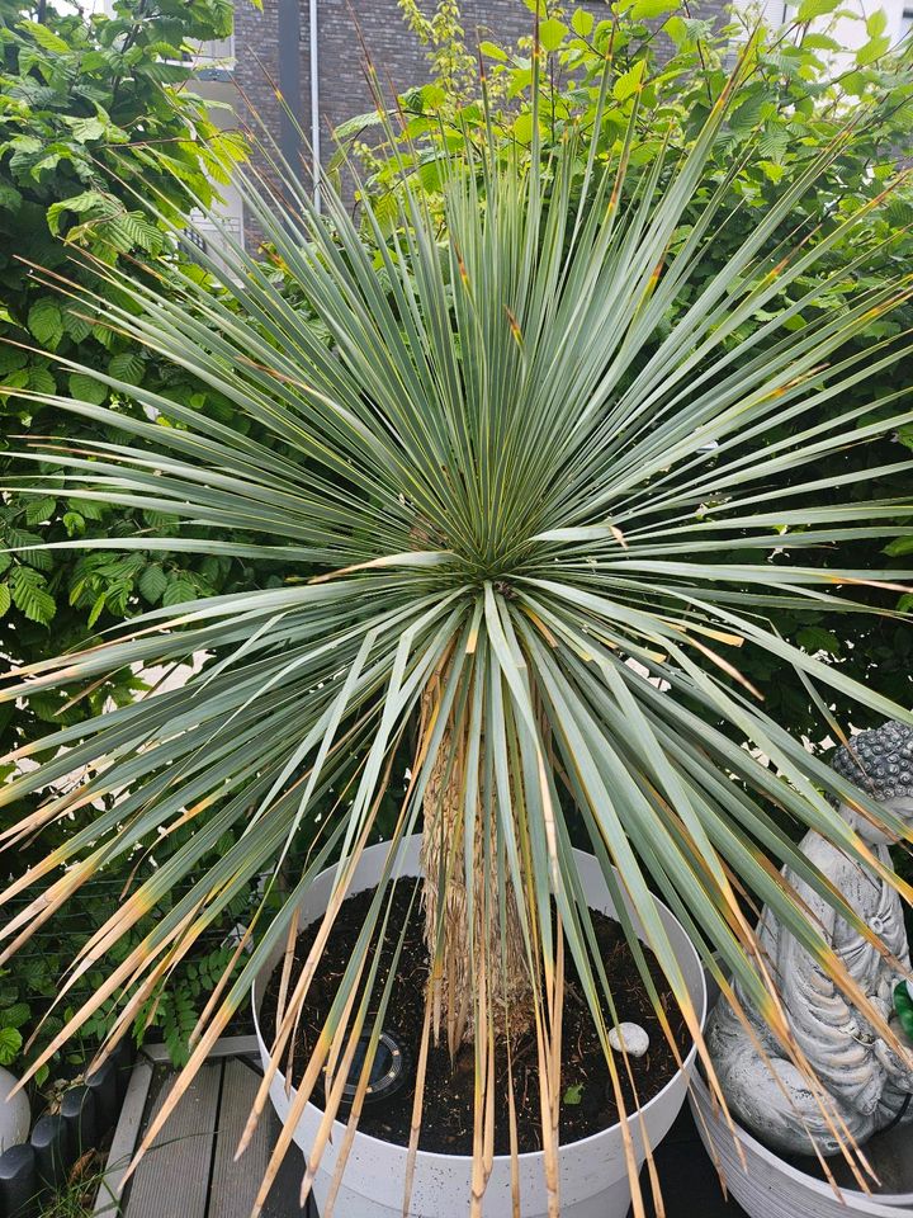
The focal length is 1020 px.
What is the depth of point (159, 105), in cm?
132.4
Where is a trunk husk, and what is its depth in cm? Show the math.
Pixel: (454, 896)
Edges: (431, 680), (497, 1035)
Apparent size = √((497 − 431)² + (1035 − 680)²) = 361 px
True size ≈ 42.6 cm
Depth = focal length × true size ÷ apparent size = 1020 × 42.6 ÷ 361 = 120.4 cm
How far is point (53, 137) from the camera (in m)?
1.26
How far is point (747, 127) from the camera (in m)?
1.38
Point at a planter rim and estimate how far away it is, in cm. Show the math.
Pixel: (525, 1155)
Edges: (266, 1052), (696, 1052)
Apparent size = 696 − 266 = 430 px
True size ≈ 46.1 cm
Depth = focal length × true size ÷ apparent size = 1020 × 46.1 ÷ 430 = 109.4 cm
